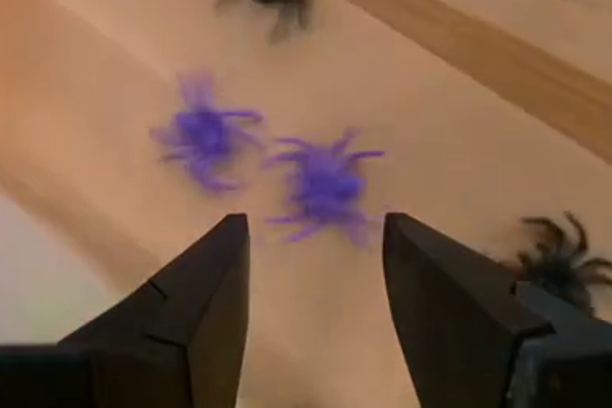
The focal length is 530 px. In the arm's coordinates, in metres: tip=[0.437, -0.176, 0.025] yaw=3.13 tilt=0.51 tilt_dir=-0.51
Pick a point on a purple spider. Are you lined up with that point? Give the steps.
Purple spider: at (325, 184)
Spot straight below the gripper: (360, 209)
Gap right in the picture ~ -0.009 m
Gap up in the picture ~ 0.006 m
Picture right, in the arm's axes = (cos(yaw), sin(yaw)) = (cos(3.13), sin(3.13)) = (-1.000, 0.012)
Picture up, in the arm's axes = (-sin(yaw), cos(yaw)) = (-0.012, -1.000)
Move = gap right * picture right + gap up * picture up = -0.009 * (-1.000, 0.012) + 0.006 * (-0.012, -1.000) = (0.009, -0.006) m
New position = tip + move = (0.437, -0.176) + (0.009, -0.006) = (0.446, -0.182) m
Distance to move = sqrt(0.009**2 + (-0.006)**2) = 0.011 m
Lined up (within 0.02 m)? 0.011 < 0.02, so yes
